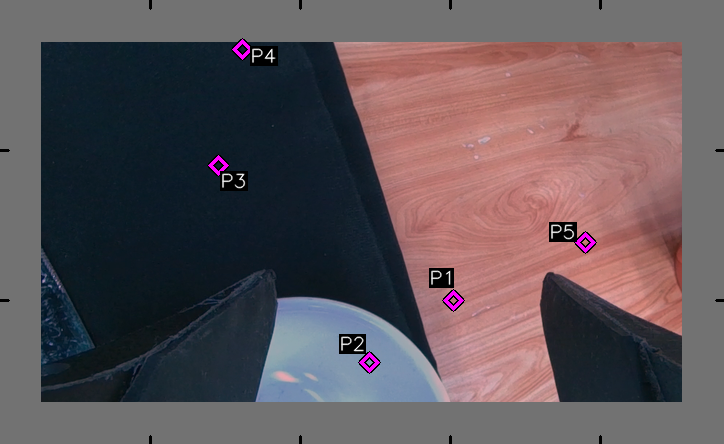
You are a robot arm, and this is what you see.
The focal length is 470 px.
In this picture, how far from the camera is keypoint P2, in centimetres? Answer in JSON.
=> {"value_cm": 18.1}
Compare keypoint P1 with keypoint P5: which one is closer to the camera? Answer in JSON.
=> {"value": "keypoint P1"}
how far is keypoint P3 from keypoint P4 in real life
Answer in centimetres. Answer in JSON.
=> {"value_cm": 5.7}
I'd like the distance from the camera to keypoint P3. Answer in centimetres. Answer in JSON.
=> {"value_cm": 21.7}
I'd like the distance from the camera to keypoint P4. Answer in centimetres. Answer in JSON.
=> {"value_cm": 22.6}
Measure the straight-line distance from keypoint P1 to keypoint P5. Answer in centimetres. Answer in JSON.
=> {"value_cm": 10.6}
